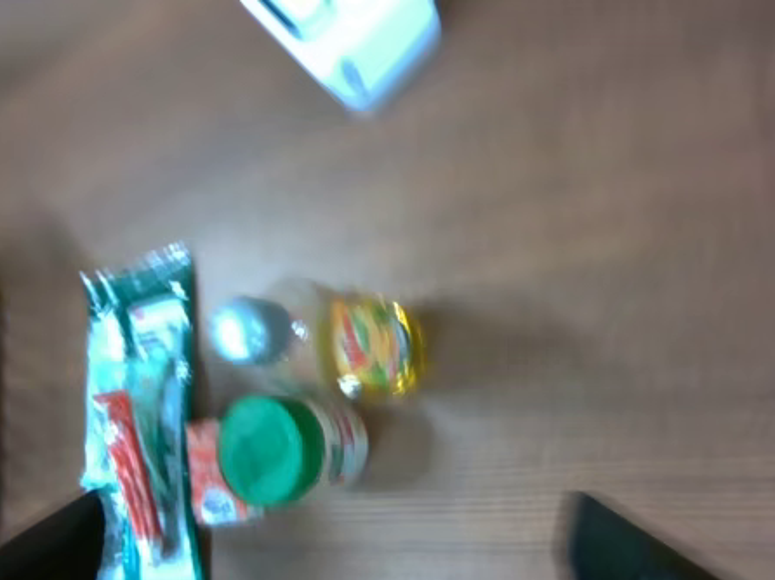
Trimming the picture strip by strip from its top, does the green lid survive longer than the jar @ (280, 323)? yes
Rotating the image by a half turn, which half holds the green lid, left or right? right
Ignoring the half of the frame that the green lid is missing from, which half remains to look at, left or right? left
